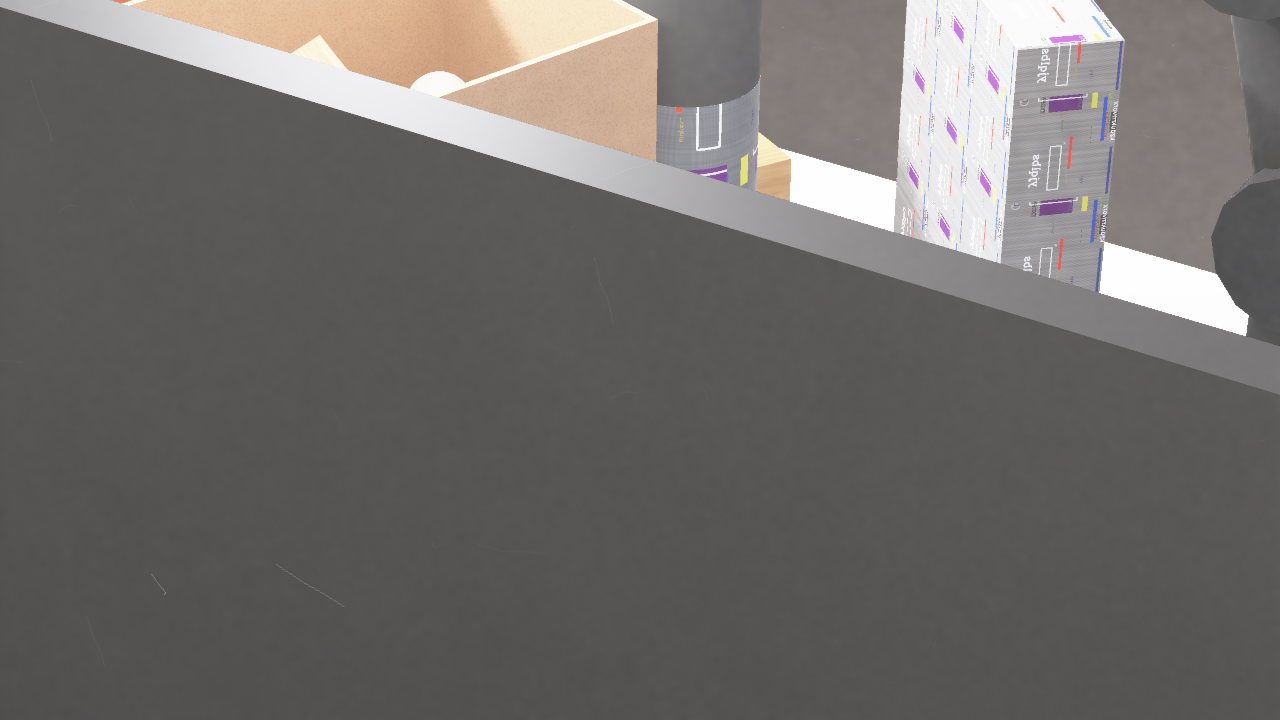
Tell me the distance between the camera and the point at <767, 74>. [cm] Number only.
418
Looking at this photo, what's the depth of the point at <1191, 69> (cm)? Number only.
420
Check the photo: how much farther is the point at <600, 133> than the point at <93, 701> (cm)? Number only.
73
